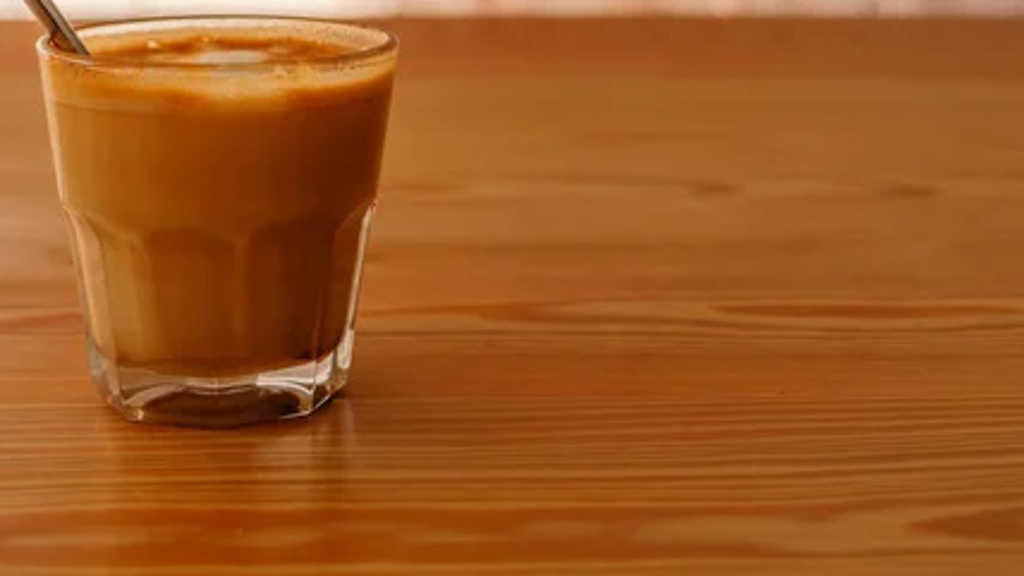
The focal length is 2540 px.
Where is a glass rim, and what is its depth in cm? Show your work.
Position in the image: (218, 17)
Edge pixels: (37, 46), (395, 41)
Size in pixels = sqrt((395 - 37)**2 + (46 - 41)**2) = 358 px
Real size ~ 8.2 cm
Depth = focal length * real size / size in pixels = 2540 * 8.2 / 358 = 58.2 cm
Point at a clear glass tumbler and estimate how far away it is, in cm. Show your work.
Position in the image: (221, 209)
Edge pixels: (216, 424), (226, 17)
Size in pixels = sqrt((226 - 216)**2 + (424 - 17)**2) = 407 px
Real size ~ 9.3 cm
Depth = focal length * real size / size in pixels = 2540 * 9.3 / 407 = 58.0 cm
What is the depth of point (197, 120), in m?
0.565
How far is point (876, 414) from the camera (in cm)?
57.7
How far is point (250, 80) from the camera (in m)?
0.565
